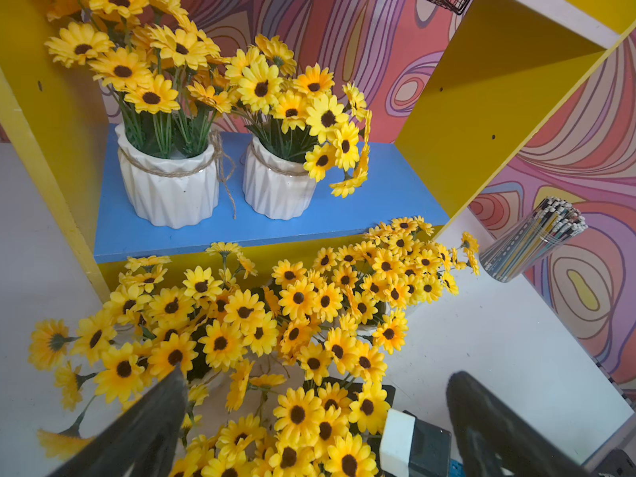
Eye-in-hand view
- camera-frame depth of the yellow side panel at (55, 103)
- 187 millimeters
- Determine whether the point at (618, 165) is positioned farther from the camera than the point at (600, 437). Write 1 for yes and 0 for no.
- 1
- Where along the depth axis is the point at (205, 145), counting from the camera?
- 258 millimeters
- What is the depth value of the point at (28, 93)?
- 152 millimeters
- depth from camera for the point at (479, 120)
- 401 millimeters
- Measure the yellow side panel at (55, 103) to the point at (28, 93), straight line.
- 42 millimeters
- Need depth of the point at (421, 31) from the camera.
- 606 millimeters
